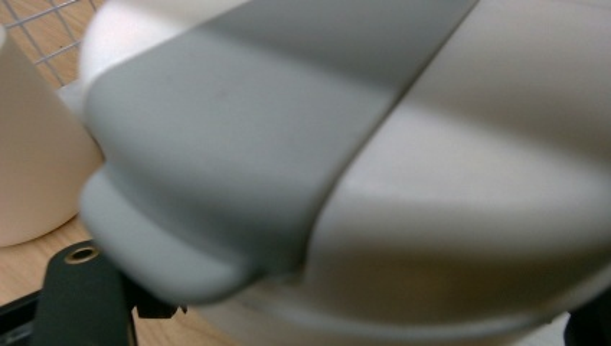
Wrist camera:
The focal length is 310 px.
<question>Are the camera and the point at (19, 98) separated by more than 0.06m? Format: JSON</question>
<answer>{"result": true}</answer>
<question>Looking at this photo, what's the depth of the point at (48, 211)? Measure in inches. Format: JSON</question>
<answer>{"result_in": 6.4}</answer>
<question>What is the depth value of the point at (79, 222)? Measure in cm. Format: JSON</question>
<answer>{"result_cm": 18.0}</answer>
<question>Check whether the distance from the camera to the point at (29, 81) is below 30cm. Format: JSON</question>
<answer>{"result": true}</answer>
